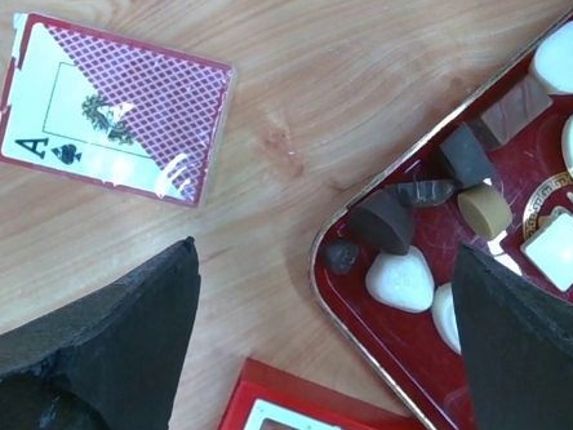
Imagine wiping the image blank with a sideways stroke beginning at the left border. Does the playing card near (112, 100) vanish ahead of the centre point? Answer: yes
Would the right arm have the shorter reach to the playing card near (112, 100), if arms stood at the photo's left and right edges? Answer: no
